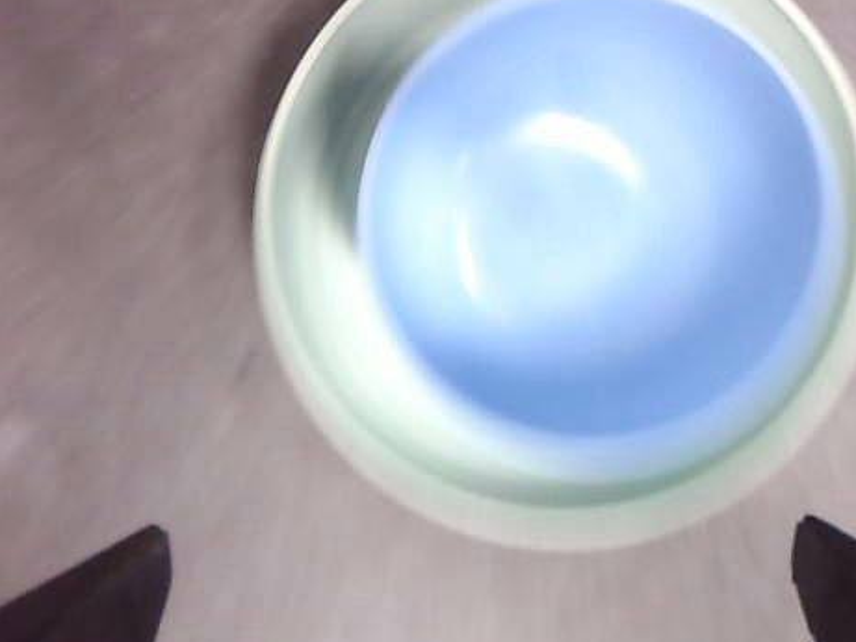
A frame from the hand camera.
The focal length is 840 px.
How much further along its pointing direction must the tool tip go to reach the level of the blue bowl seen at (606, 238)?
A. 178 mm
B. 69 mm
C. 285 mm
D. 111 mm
A
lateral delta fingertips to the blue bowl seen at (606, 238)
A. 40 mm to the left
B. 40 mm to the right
B
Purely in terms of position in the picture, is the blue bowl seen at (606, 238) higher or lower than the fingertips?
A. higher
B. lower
A
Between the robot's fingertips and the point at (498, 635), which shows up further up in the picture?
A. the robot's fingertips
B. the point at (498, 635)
A
